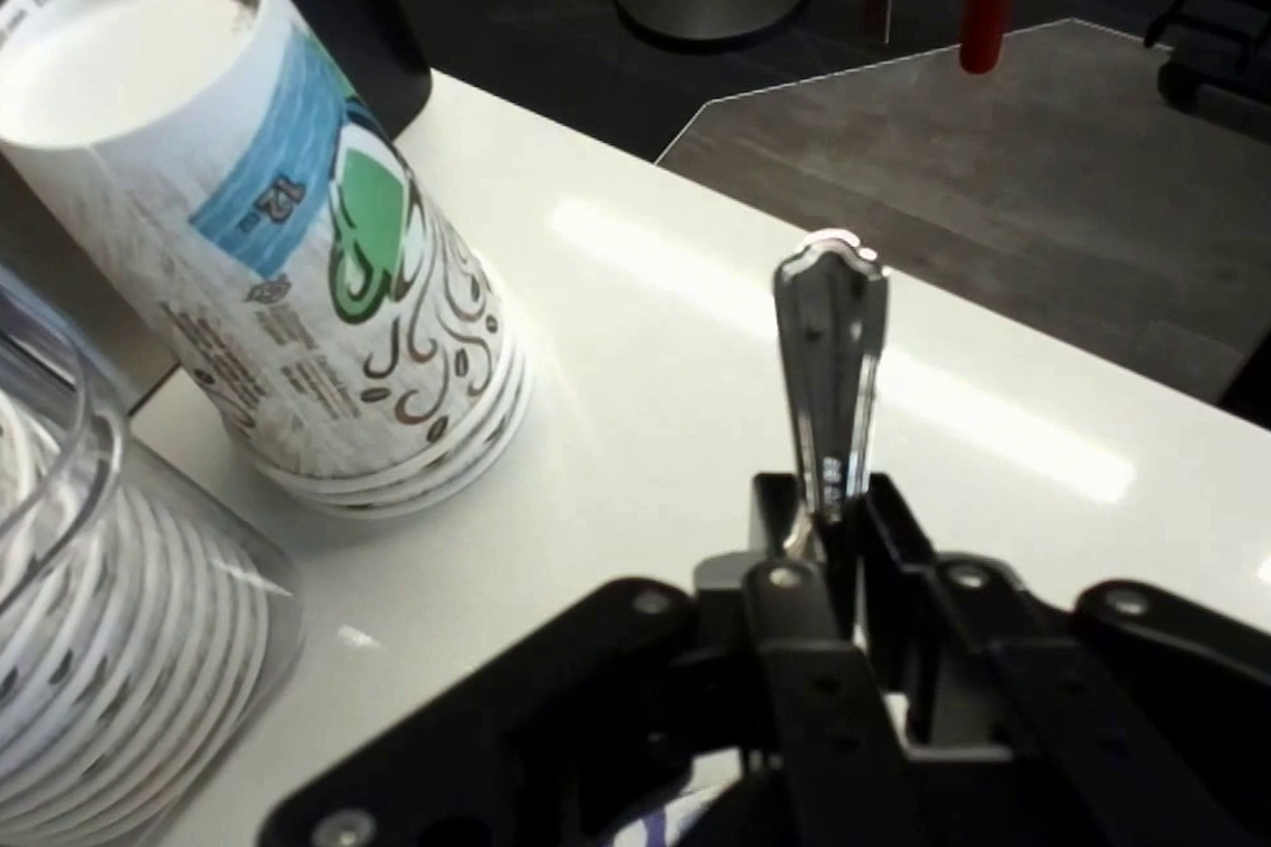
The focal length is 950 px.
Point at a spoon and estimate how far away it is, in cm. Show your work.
Pixel: (833, 363)
Endpoints: (831, 230), (831, 526)
Span in pixels = 526 - 230 = 296 px
True span: about 5.1 cm
Depth = focal length * true span / span in pixels = 950 * 5.1 / 296 = 16.4 cm
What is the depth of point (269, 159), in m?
0.180
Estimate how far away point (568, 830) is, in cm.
10.4
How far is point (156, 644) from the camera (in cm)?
21.1
